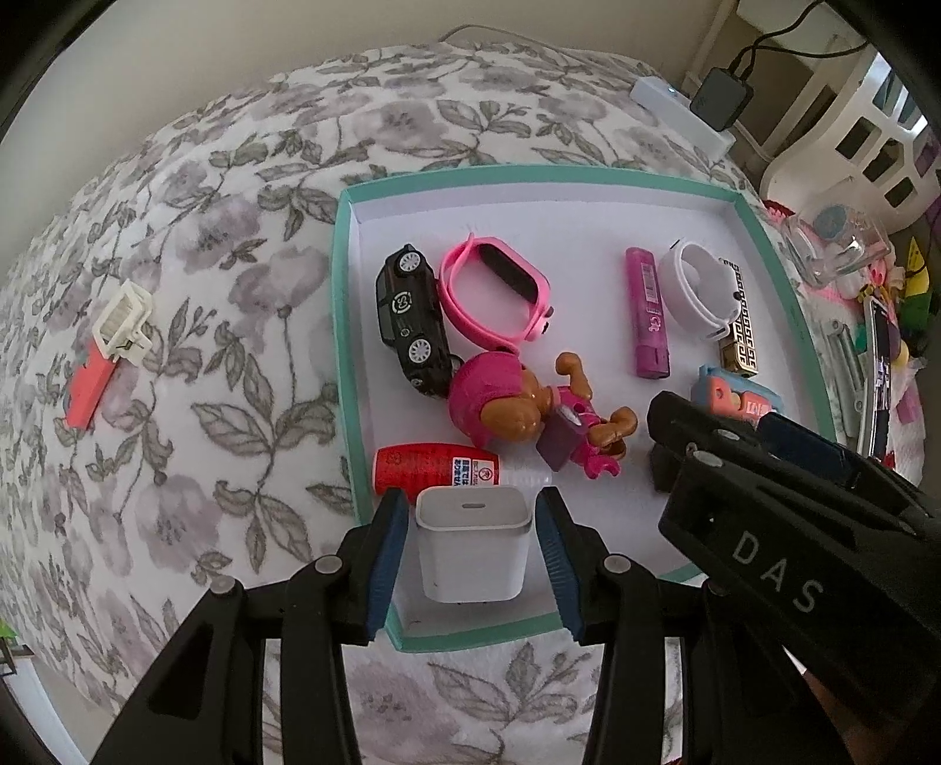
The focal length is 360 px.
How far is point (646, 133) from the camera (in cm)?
23.6
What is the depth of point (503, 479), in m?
0.16
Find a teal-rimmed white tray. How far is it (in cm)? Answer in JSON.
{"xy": [344, 353], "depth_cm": 15.3}
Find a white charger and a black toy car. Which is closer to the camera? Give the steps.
White charger: pixel (474, 545), depth ≈ 12.1 cm
Black toy car: pixel (412, 321), depth ≈ 14.8 cm
Compare the depths: 12.1 < 14.8
Closer: white charger
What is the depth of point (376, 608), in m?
0.07
